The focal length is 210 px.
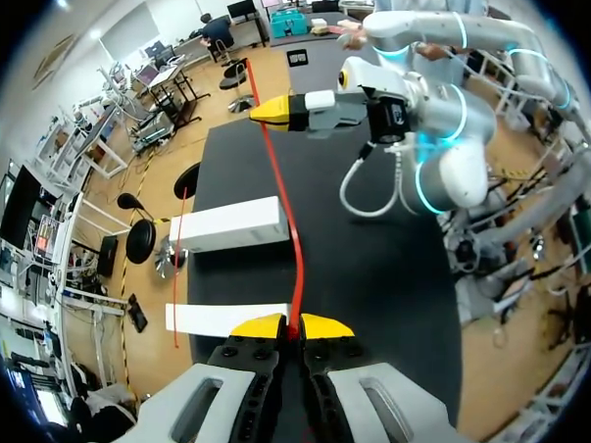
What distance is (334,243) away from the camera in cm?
48.6

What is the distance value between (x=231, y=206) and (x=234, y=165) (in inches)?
10.16

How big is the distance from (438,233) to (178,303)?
159.1 centimetres

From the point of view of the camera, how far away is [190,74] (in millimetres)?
3101

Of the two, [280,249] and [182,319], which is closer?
[182,319]

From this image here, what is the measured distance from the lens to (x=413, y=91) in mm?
203

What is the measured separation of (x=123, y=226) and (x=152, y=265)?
0.80 meters

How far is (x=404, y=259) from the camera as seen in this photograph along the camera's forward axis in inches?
17.31

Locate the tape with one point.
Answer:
[299, 262]

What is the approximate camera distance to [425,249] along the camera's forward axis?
1.436 ft

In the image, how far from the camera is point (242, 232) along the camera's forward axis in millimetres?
433

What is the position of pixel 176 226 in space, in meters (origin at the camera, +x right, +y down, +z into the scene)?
(-0.288, 0.012, 0.447)

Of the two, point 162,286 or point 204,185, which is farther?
point 162,286

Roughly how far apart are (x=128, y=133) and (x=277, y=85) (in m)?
2.46

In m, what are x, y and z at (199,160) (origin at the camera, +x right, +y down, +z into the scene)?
(-0.951, -0.612, 1.845)

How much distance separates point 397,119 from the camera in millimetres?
197

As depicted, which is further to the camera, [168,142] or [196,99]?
[196,99]

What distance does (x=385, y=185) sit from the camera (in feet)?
1.72
